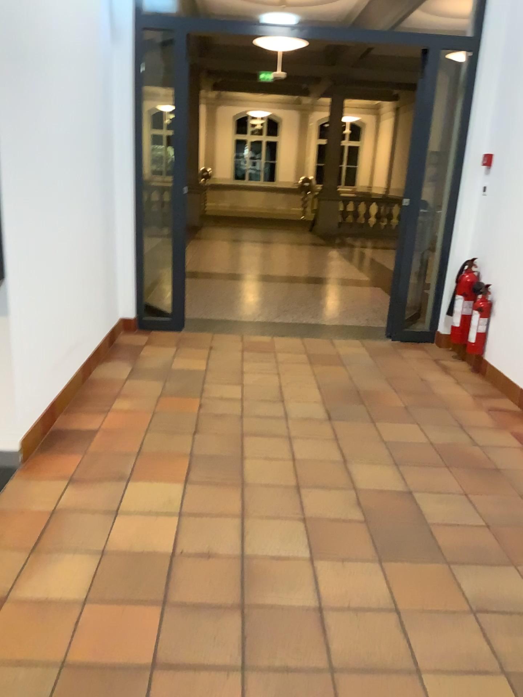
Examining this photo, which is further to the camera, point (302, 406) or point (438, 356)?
point (438, 356)

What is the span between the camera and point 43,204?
276cm

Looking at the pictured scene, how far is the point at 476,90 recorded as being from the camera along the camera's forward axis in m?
4.39

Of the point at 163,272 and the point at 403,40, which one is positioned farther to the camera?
the point at 163,272

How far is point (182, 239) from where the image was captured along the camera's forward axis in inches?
189

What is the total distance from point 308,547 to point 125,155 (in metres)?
3.39

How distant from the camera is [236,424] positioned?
318 centimetres

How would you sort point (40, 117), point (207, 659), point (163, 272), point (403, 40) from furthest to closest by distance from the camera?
point (163, 272) > point (403, 40) > point (40, 117) > point (207, 659)

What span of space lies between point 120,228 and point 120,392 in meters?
1.54

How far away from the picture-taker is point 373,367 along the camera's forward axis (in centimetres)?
426

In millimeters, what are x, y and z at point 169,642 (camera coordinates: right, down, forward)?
(-269, 886, 1703)

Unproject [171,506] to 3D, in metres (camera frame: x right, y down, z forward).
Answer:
(-0.37, 0.68, 2.39)

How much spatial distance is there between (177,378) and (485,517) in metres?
2.10

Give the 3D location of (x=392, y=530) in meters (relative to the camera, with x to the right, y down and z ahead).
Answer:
(0.52, 0.76, 2.31)

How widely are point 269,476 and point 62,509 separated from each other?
905mm

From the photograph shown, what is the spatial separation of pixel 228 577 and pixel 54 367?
162 cm

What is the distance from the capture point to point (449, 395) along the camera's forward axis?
12.5 feet

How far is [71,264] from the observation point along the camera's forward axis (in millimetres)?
3287

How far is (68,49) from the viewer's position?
3.09 meters

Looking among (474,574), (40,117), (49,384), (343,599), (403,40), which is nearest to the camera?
(343,599)

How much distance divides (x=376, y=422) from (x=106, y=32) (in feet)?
10.1

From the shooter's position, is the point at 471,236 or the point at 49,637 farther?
the point at 471,236

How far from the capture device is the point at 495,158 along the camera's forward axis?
420 centimetres
